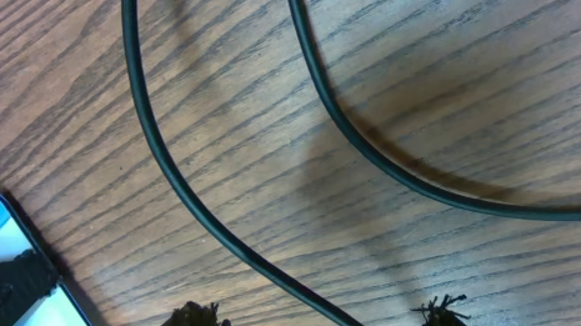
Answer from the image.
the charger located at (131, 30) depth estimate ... 147 mm
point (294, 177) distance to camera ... 162 mm
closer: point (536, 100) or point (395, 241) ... point (536, 100)
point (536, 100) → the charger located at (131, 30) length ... 140 mm
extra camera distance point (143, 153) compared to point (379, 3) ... 42 mm
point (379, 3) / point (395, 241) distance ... 88 mm
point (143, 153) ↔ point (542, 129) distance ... 156 mm
